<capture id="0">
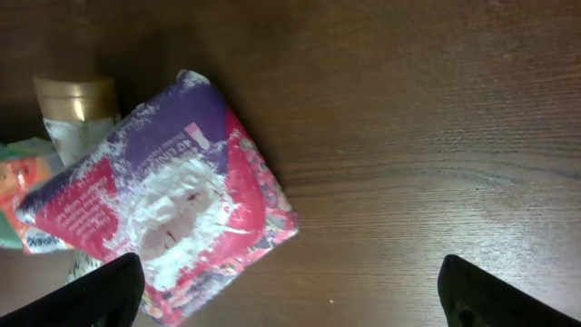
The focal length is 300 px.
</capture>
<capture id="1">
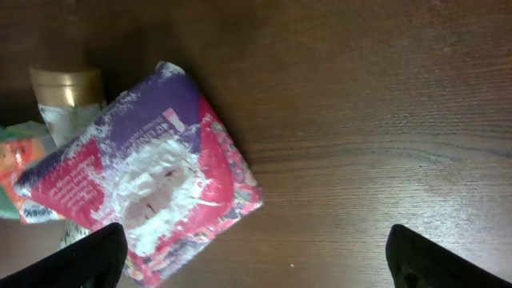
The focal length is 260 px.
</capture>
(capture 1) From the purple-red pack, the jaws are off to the right as seen in the photo.
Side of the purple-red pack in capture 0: left.
